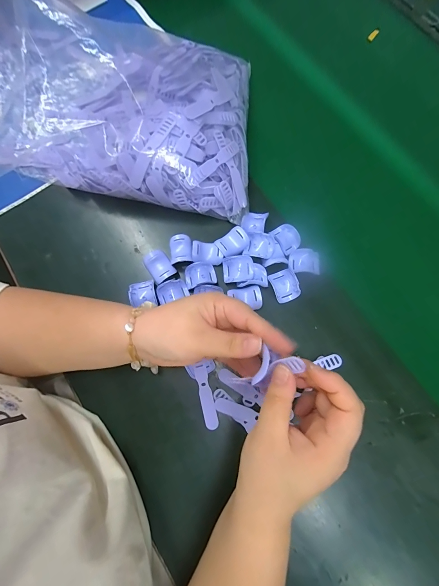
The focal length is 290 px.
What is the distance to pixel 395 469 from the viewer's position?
11.99 inches

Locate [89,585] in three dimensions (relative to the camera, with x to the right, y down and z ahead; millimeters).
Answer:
(-83, 187, 183)

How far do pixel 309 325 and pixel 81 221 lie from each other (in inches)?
13.05

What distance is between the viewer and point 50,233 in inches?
15.24

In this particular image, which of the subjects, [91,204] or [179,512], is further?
[91,204]

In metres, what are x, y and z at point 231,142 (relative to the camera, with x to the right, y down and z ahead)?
(0.015, -0.189, 0.360)

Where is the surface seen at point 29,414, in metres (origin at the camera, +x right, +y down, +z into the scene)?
(-0.159, 0.102, 0.240)

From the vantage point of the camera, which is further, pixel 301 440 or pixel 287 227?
pixel 287 227

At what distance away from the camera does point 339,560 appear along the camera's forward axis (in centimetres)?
28.7

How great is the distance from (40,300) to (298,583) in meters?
0.386

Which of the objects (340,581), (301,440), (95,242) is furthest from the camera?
(95,242)

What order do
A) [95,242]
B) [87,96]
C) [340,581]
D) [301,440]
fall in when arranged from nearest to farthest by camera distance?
[301,440] < [340,581] < [95,242] < [87,96]

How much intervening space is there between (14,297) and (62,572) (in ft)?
0.784

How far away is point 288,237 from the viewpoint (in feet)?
1.197

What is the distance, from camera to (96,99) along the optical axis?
43.1 centimetres

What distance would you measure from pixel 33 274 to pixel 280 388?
0.337 m

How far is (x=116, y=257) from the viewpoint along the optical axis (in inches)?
14.64

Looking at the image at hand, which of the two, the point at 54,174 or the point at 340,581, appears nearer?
the point at 340,581

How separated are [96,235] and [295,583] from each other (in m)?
0.449

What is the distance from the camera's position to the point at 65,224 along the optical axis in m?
0.394

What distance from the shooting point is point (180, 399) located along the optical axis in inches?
13.09

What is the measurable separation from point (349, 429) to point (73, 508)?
0.697ft

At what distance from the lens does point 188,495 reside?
30.8 centimetres
